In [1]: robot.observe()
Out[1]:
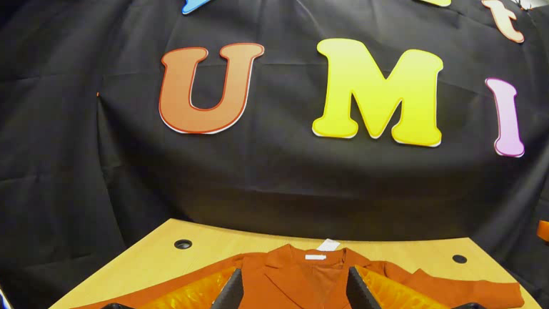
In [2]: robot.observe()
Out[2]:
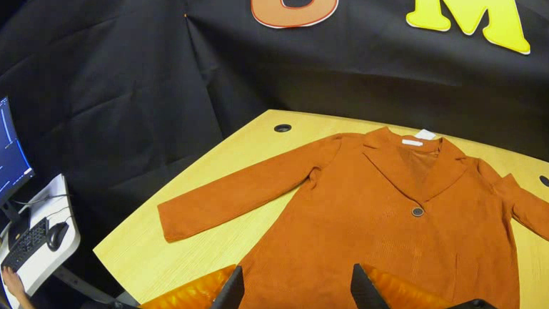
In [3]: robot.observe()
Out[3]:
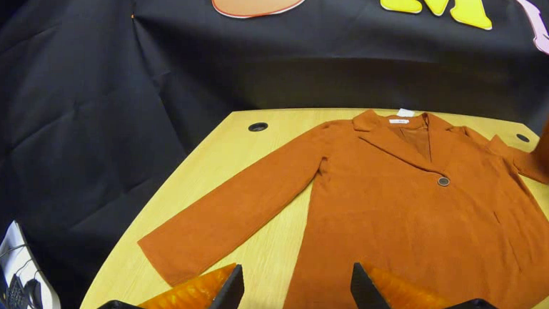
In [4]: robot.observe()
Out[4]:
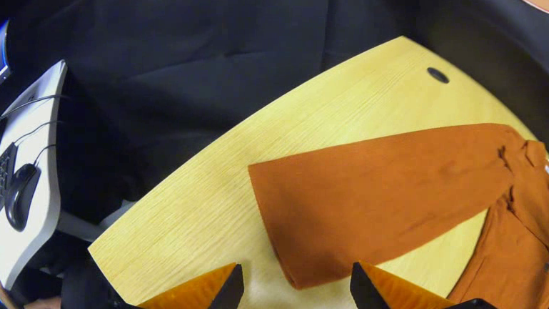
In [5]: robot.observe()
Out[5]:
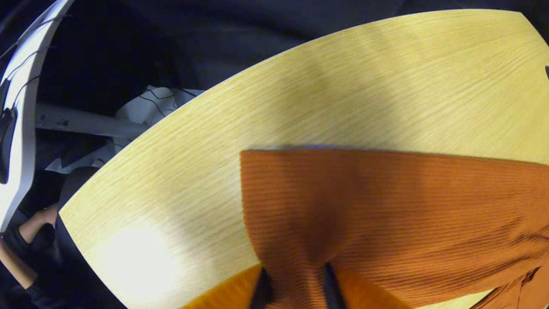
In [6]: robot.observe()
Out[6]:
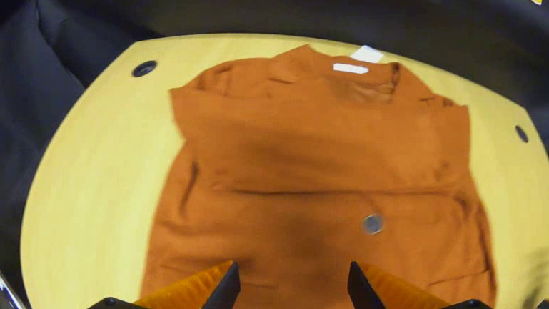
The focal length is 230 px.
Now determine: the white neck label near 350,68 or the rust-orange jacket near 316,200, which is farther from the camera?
The white neck label
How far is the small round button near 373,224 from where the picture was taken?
21.9 centimetres
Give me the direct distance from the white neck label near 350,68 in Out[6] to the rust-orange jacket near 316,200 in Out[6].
26.3 centimetres
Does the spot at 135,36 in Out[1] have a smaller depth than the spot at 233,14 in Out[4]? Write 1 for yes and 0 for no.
0
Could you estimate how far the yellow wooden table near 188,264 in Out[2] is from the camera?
30.7 centimetres
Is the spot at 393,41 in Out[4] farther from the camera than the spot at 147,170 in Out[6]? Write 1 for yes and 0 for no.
1
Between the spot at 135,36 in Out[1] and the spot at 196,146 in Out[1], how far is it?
56.7 centimetres
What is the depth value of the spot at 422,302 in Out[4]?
6.8 centimetres
